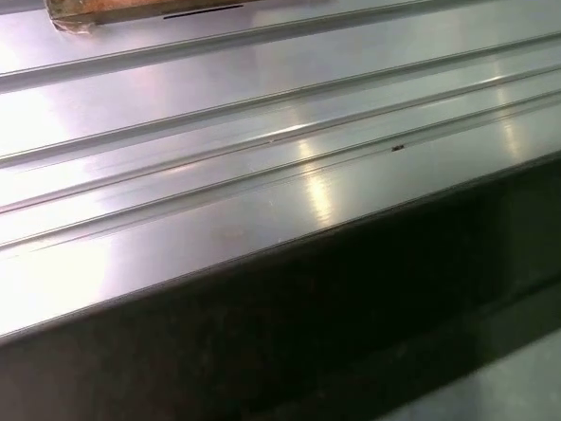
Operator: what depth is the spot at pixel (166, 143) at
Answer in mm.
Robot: 197 millimeters.
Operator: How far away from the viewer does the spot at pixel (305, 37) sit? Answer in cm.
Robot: 22 centimeters.
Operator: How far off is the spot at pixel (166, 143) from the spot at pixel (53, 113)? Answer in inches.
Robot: 2 inches.
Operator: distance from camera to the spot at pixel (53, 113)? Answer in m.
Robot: 0.18 meters.
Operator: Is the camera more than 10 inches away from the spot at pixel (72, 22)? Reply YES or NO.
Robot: NO.
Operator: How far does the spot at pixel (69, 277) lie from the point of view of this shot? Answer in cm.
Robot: 18 centimeters.
